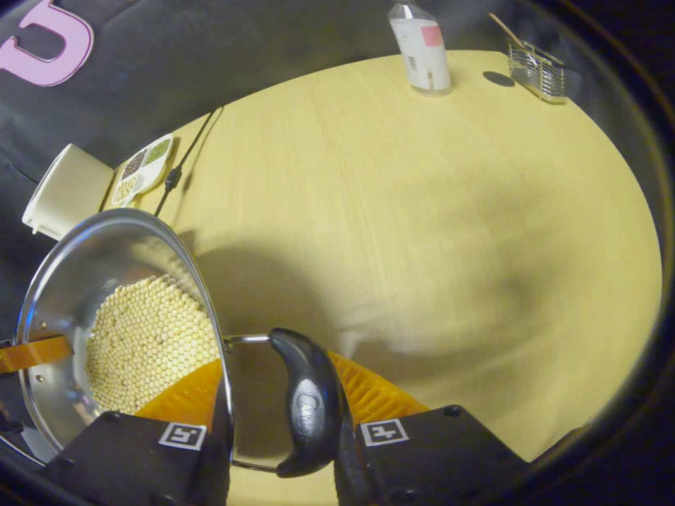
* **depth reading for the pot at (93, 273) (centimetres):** 17.6
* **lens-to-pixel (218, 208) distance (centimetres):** 31.5
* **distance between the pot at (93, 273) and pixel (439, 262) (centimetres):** 32.9
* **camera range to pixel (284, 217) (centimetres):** 28.3
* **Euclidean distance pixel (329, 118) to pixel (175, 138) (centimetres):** 35.0
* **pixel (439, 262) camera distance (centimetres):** 22.3
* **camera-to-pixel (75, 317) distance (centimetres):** 16.9
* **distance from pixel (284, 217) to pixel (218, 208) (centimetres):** 10.3
